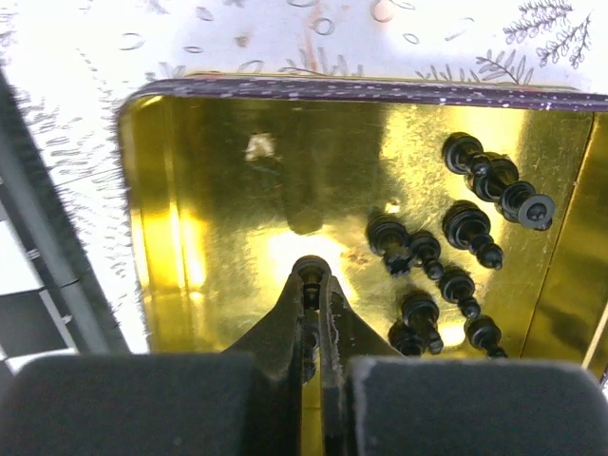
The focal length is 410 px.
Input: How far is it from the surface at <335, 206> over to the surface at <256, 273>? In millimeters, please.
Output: Estimated: 48 millimeters.
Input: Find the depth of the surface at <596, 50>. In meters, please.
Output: 0.154 meters, roughly.
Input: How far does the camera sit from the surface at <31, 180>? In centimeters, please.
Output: Roughly 16.4 centimeters from the viewpoint.
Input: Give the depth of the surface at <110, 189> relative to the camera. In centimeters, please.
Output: Approximately 17.7 centimeters.
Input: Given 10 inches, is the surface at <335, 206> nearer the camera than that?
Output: Yes
